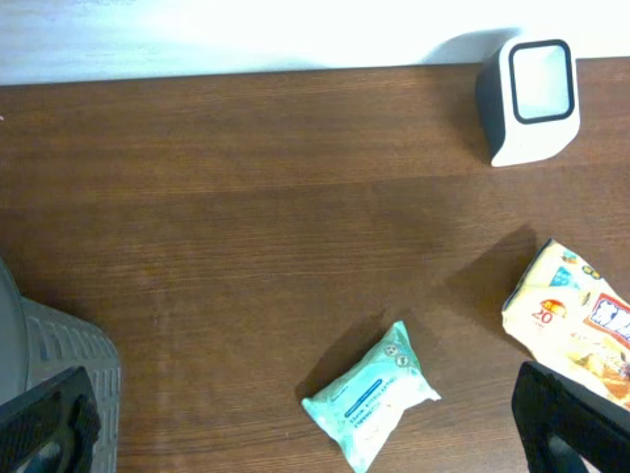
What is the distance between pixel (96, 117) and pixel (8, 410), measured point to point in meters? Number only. 0.49
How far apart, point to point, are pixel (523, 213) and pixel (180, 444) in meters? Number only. 0.46
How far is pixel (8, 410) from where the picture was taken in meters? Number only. 0.07
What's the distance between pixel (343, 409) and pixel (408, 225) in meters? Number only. 0.21
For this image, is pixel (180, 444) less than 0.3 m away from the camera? no
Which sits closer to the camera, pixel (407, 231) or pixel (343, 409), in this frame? pixel (343, 409)
